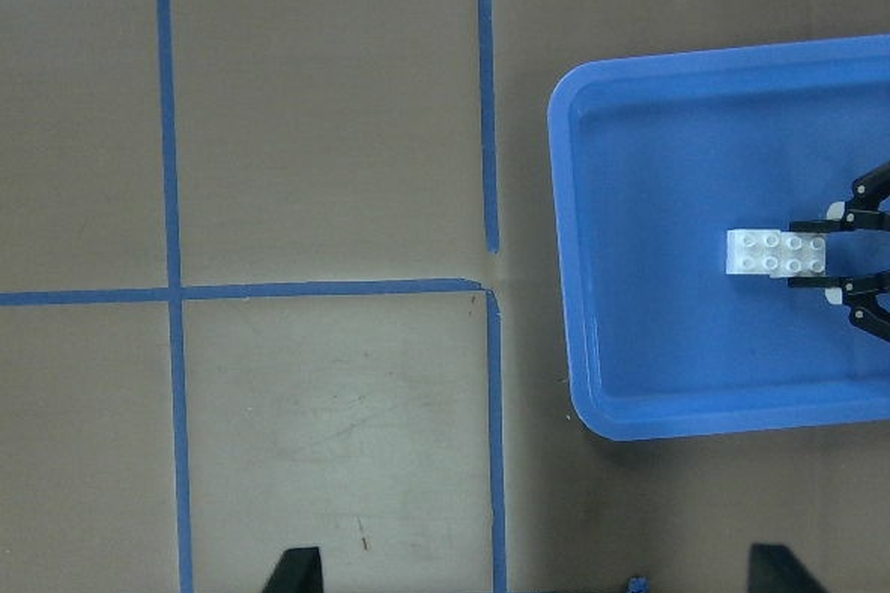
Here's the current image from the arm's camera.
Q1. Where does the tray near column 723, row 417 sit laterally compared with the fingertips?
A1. 6.1 in right.

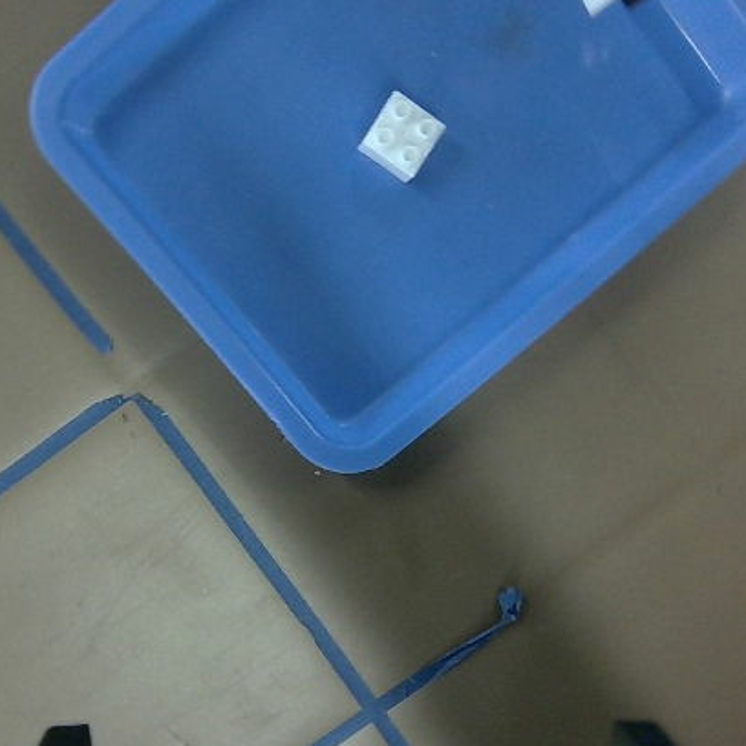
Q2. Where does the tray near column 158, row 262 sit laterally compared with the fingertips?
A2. 3.1 in left.

